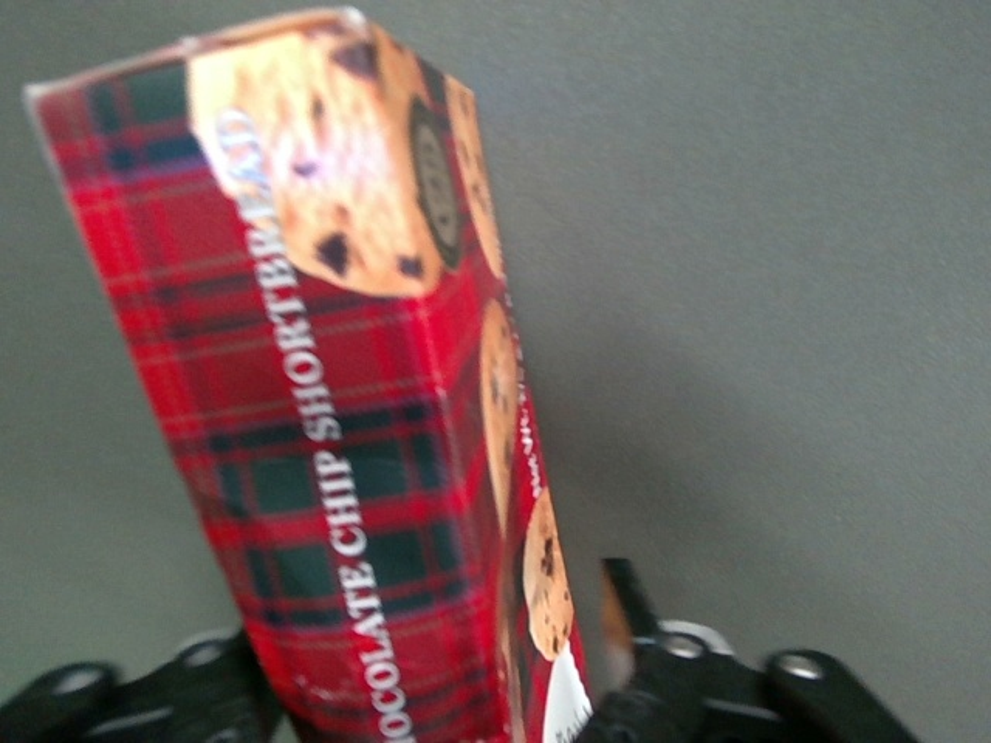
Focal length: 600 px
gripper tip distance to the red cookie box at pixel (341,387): 10.3 centimetres
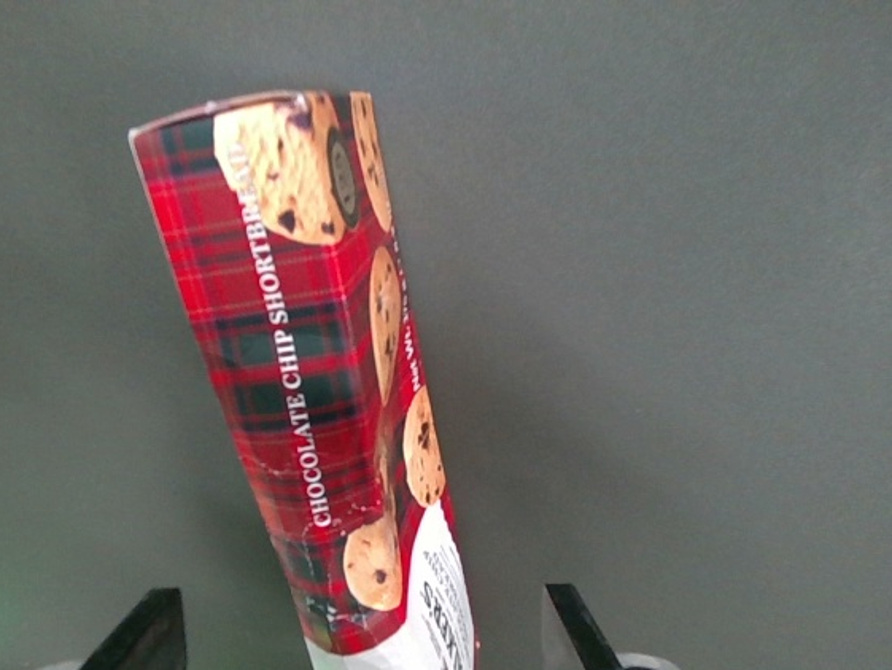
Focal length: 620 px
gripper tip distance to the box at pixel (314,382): 5.7 centimetres
